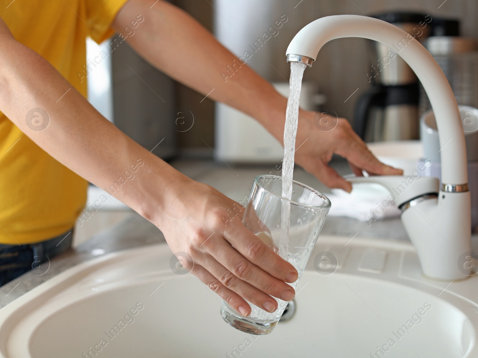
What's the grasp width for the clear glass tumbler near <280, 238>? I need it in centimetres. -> 6.4 centimeters
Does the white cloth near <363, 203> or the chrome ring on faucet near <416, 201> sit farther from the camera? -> The white cloth
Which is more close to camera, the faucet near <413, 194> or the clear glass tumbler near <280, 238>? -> The clear glass tumbler
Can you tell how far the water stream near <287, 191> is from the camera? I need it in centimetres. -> 70.1 centimeters
